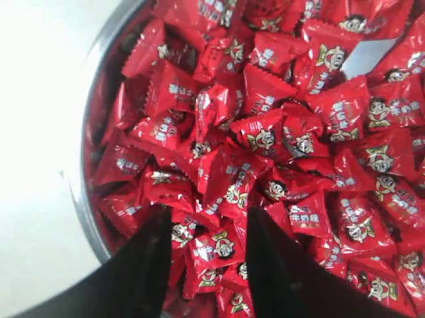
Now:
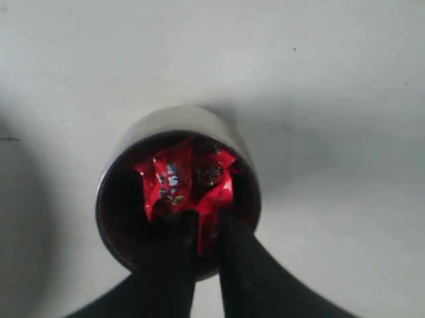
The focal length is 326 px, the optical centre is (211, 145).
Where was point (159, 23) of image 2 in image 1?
out of view
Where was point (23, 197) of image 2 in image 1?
out of view
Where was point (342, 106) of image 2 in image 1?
out of view
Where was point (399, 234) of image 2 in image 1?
out of view
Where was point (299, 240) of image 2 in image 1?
out of view
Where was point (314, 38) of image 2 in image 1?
out of view
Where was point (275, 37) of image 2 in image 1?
out of view
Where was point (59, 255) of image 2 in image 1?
out of view
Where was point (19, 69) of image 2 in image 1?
out of view
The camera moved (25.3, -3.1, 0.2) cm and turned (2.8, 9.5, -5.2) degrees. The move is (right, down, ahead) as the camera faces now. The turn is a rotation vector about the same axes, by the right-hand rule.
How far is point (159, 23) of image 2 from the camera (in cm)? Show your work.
In image 1: out of view, so can't triangulate
Depth ~ 18.9 cm
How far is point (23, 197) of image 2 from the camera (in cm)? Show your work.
In image 1: out of view, so can't triangulate
Depth ~ 20.7 cm
